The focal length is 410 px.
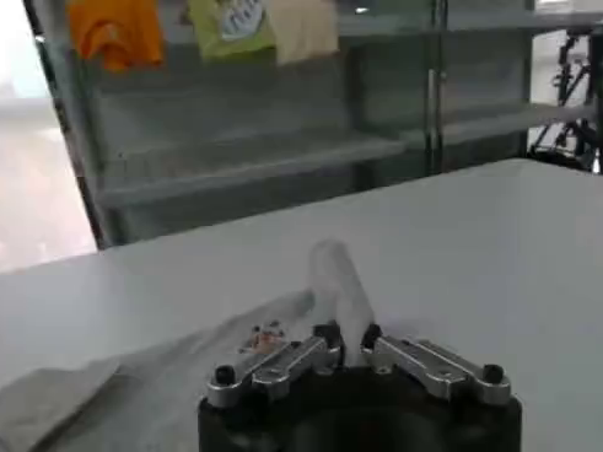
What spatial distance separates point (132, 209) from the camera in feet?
4.531

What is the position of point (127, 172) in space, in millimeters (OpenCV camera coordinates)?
(-492, -151, 1170)

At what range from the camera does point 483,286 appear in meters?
0.379

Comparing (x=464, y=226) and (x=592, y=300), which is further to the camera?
(x=464, y=226)

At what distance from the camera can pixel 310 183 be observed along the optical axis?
159.2cm

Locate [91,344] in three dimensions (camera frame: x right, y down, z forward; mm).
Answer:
(-178, 100, 349)

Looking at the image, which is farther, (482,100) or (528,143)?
(528,143)

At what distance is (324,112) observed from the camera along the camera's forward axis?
1.570 metres

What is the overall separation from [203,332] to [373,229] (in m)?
0.273

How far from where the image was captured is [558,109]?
168.6cm

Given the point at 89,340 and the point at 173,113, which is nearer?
the point at 89,340

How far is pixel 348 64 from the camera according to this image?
1523 millimetres

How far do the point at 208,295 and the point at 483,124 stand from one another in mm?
1414

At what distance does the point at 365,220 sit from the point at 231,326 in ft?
0.935

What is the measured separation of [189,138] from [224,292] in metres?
1.106

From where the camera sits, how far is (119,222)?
1380 mm

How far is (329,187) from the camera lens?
162.8 centimetres

